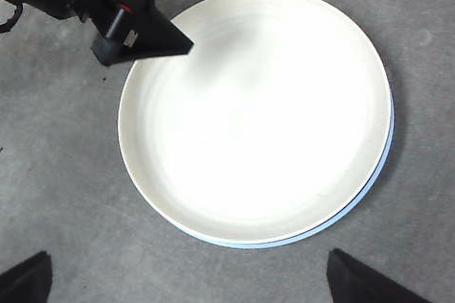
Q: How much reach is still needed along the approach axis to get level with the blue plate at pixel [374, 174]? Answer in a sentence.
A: Counting only the direction the gripper points, the blue plate at pixel [374, 174] is ahead of the jaw tips by 165 mm.
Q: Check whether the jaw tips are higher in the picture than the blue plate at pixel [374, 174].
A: Nope.
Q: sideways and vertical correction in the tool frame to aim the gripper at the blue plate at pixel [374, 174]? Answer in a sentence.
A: To line the gripper up with the blue plate at pixel [374, 174] in its own frame, it should move 124 mm right and 43 mm down.
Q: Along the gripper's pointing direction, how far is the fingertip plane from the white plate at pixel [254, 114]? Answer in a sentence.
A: The forward offset of the white plate at pixel [254, 114] from the gripper's fingertips along the gripper's pointing direction is 241 mm.
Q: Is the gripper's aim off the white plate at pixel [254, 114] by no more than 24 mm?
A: Nope.
